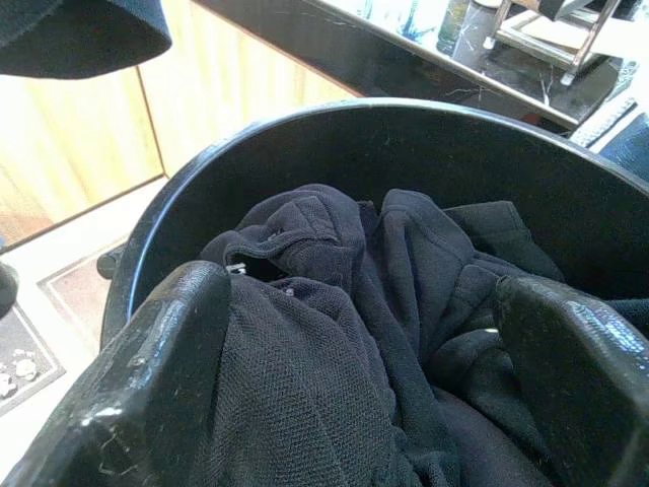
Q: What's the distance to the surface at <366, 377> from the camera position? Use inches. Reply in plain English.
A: From the lens, the surface at <366, 377> is about 3.9 in away.
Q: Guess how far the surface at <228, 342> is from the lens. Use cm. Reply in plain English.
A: Seen from the camera, the surface at <228, 342> lies at a depth of 9.1 cm.
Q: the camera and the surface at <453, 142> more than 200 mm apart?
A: yep
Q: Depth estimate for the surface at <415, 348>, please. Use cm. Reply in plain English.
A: The surface at <415, 348> lies at roughly 20.6 cm from the camera.
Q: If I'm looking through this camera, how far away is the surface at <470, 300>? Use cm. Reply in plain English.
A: The distance between the lens and the surface at <470, 300> is 22.8 cm.
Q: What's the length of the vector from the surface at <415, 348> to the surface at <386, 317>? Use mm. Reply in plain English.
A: In the real scene, the surface at <415, 348> and the surface at <386, 317> are separated by 25 mm, point to point.
